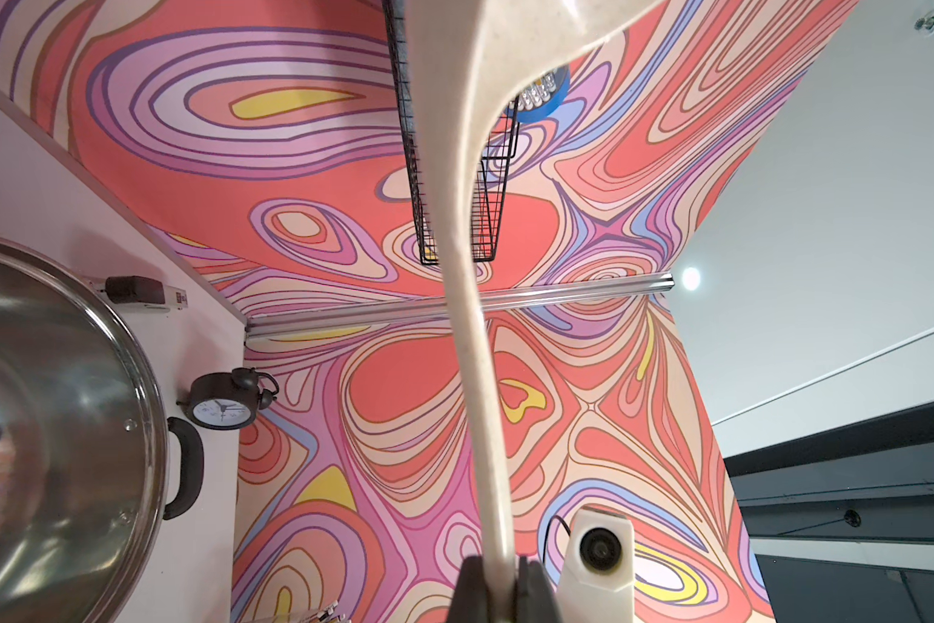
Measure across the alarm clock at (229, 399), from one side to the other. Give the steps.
True size ≈ 9.2 cm
Edges: (224, 372), (235, 429)
Size in pixels = sqrt((235 - 224)^2 + (429 - 372)^2) = 58 px
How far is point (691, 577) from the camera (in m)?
0.778
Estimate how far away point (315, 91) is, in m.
0.473
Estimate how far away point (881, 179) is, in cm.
132.4
